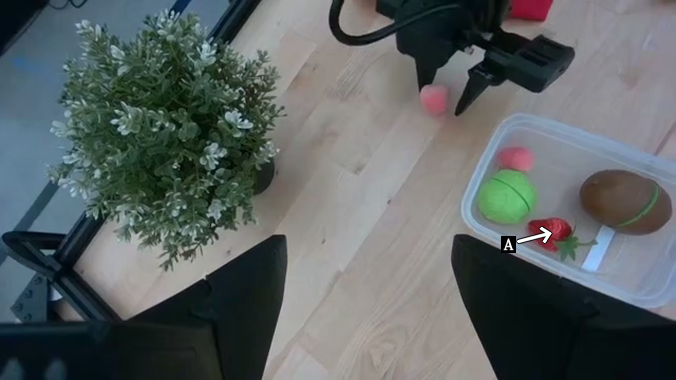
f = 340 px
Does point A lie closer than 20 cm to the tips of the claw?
nope
